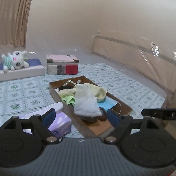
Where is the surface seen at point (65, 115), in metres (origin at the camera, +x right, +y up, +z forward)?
(-0.067, -0.084, 0.293)

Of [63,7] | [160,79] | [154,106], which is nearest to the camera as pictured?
[154,106]

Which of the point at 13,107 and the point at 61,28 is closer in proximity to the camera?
the point at 13,107

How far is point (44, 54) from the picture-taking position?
1113 mm

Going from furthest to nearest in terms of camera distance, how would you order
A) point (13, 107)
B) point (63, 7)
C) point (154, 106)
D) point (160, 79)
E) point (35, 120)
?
point (63, 7)
point (160, 79)
point (154, 106)
point (13, 107)
point (35, 120)

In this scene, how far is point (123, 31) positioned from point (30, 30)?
1.357 m

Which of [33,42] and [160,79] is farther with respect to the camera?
[33,42]

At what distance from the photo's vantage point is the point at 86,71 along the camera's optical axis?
824 mm

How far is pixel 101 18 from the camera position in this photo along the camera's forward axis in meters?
1.581

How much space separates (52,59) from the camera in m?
0.651

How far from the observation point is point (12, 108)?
32.8 cm

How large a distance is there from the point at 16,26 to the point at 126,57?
2042 millimetres

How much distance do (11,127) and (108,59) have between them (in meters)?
1.488

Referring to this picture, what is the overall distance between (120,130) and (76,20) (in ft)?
5.674

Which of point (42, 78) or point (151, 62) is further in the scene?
point (151, 62)

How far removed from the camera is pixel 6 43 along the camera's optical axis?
4.528ft

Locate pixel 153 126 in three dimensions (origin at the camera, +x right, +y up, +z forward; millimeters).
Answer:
(58, -33, 71)

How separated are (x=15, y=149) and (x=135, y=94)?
0.720m

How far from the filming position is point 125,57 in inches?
52.39

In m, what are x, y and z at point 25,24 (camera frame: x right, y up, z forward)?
(-0.928, 0.959, 1.088)

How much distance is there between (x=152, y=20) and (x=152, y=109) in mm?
1390

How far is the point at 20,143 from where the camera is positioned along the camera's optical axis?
0.045 m

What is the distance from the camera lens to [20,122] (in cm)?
7.1
